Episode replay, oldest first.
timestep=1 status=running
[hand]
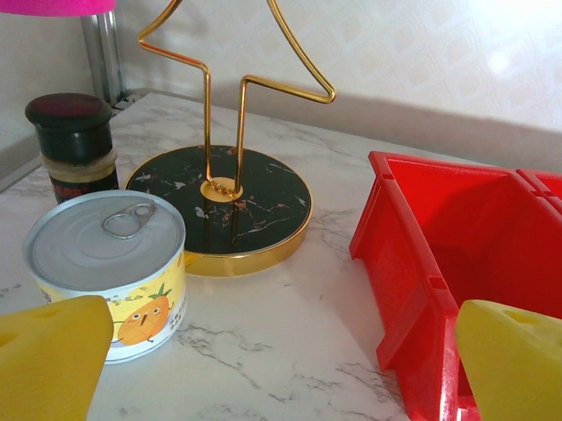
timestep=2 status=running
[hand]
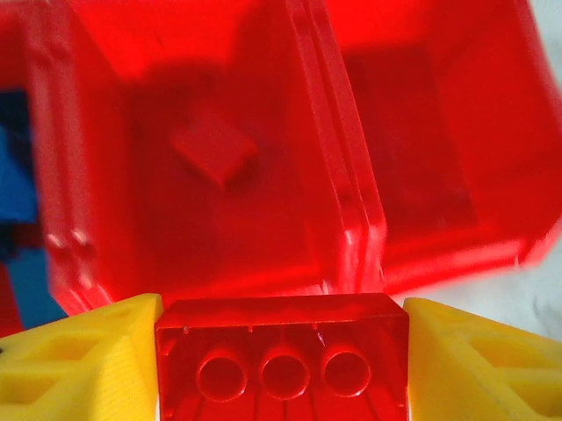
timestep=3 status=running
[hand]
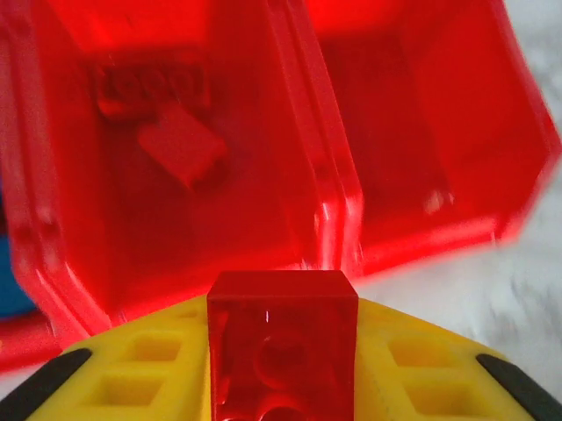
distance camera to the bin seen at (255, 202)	0.218 meters
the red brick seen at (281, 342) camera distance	0.074 meters
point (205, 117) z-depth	0.222 meters
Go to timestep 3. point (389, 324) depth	0.075 meters
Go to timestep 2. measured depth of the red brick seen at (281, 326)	0.083 meters
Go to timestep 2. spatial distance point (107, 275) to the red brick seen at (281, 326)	0.093 meters
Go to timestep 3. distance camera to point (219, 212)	0.216 meters
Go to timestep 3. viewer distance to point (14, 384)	0.188 meters
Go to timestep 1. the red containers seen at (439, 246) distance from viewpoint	0.299 meters
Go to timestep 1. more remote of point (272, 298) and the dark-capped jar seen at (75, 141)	point (272, 298)
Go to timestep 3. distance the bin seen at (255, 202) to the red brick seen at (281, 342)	0.149 meters
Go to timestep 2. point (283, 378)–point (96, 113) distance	0.151 meters
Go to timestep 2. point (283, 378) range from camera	0.083 meters
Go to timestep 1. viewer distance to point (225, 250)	0.236 meters
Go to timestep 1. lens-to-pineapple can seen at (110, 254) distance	0.165 meters
